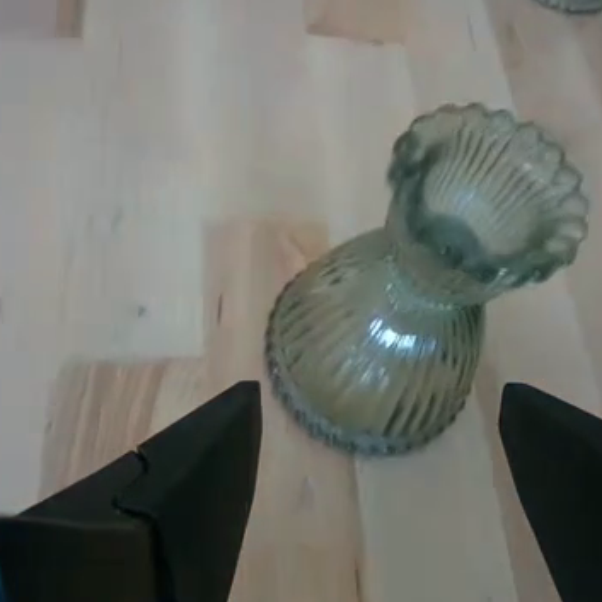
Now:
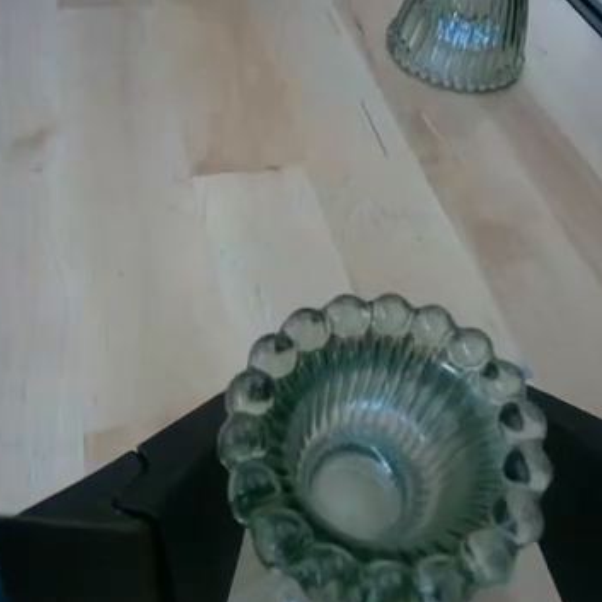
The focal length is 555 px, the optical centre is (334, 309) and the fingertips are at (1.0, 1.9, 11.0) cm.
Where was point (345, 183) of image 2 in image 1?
[435, 69]
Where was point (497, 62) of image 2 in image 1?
out of view
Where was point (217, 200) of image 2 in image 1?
[325, 59]
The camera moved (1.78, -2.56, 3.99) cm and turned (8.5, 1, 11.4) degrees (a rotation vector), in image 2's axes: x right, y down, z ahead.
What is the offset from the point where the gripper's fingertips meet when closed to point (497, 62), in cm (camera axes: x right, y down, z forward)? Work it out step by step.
Match in image 1: out of view, so can't triangulate
Depth by eye ≈ 25.5 cm
Right of the camera ≈ 7.6 cm
Down from the camera ≈ -11.5 cm
From the fingertips = (right, down, depth) - fingertips = (7.6, -11.5, 25.5) - (1.0, 1.9, 11.0) = (6.6, -13.4, 14.5) cm
Between the fingers? no
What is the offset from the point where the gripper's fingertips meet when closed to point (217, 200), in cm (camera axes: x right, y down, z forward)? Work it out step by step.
Match in image 1: (325, 59)
Lens distortion: small
Corrected for the turn = (325, 59) rotated by (-8.5, -1, -11.4) degrees = (277, 159)
Parallax in x = 277 - 217 = 60 px
Pixels from centre = 277 - 334 = -57 px
Depth = (focal length · move right - pixels from centre · move ahead) / parallax = (555 · 1.78 - (-57) · 3.99) / 60 = (987.9 - (-227.43)) / 60 = 1215.33 / 60 = 20.3 cm
Right of the camera = (x - centre x) · depth / focal length = (217 - 334) · 20.3 / 555 = -4.3 cm
Down from the camera = (y - centre y) · depth / focal length = (200 - 309) · 20.3 / 555 = -4.0 cm
From the fingertips = (right, down, depth) - fingertips = (-4.3, -4.0, 20.3) - (1.0, 1.9, 11.0) = (-5.3, -5.9, 9.3) cm
Between the fingers? no
